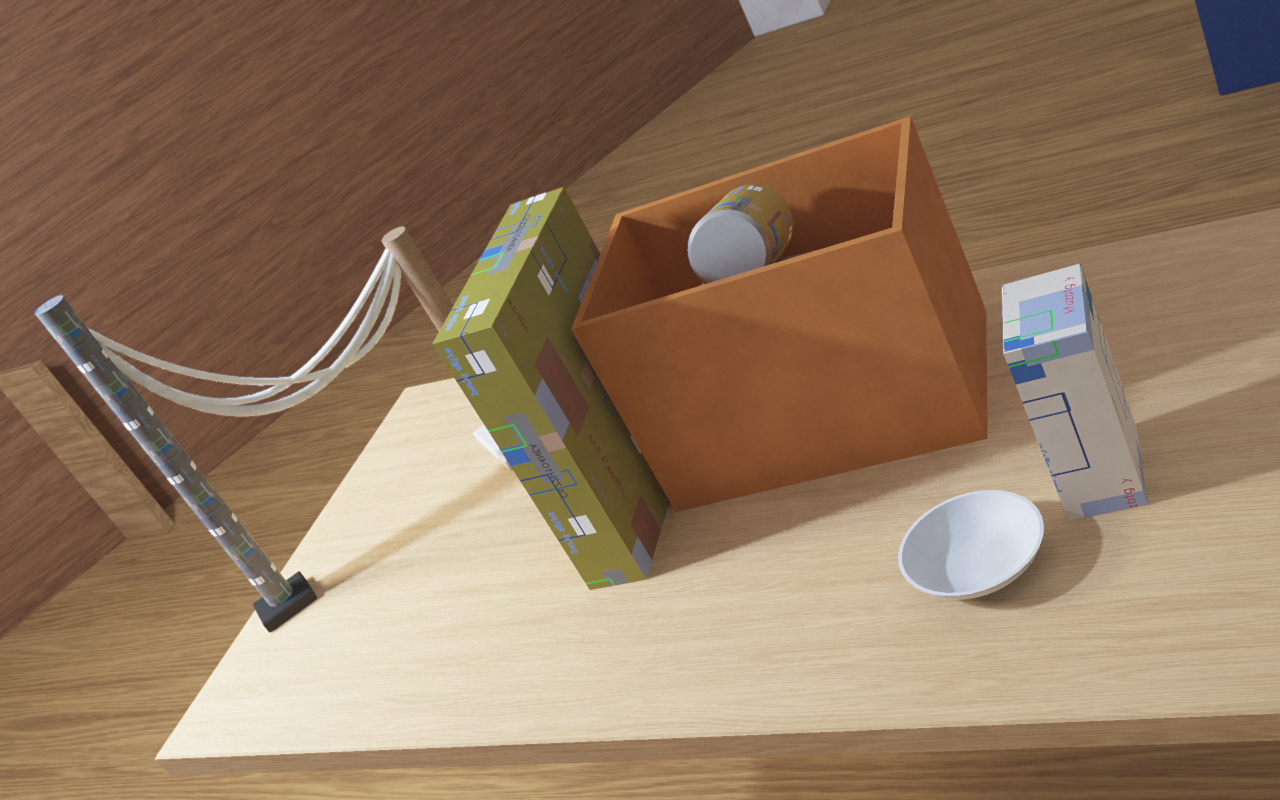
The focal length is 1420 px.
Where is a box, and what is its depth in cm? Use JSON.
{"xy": [553, 391], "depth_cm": 120.6}
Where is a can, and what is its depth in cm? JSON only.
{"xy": [740, 233], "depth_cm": 121.4}
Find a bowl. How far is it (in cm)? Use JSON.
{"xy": [971, 544], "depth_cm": 112.5}
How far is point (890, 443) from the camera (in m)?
1.249
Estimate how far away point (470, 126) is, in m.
3.780
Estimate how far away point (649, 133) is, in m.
4.038
